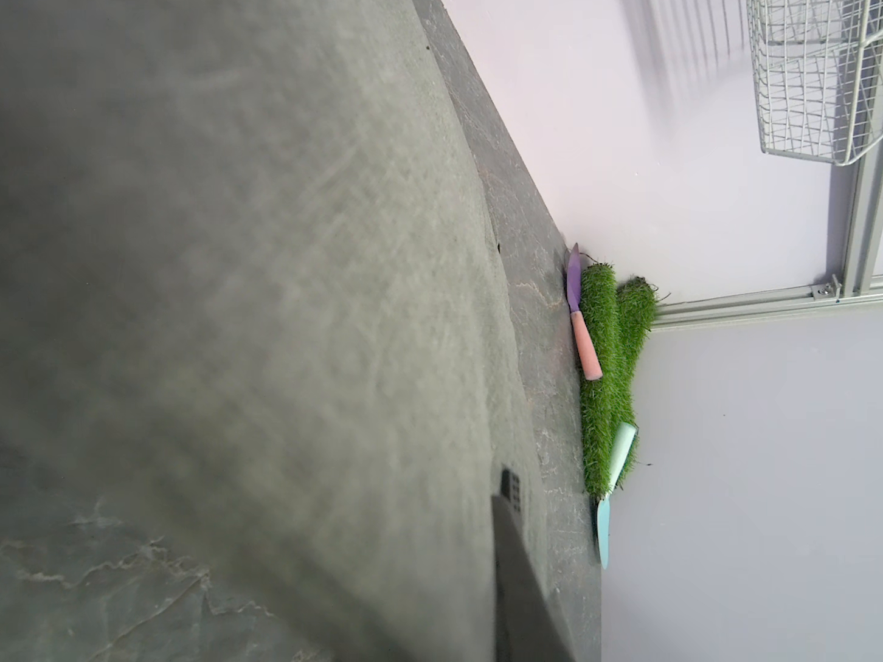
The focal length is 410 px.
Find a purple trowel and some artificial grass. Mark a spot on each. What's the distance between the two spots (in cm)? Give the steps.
Purple trowel: at (592, 371), depth ≈ 61.9 cm
Artificial grass: at (613, 331), depth ≈ 67.9 cm
Gap in the image plane ≈ 7.6 cm
Depth gap = 67.9 − 61.9 = 6.0 cm
Total distance = √(gap in the image plane² + depth gap²) = √(7.6² + 6.0²) = 9.7 cm
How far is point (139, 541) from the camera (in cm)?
15.9
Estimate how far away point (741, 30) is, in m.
0.44
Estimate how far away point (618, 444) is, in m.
0.63
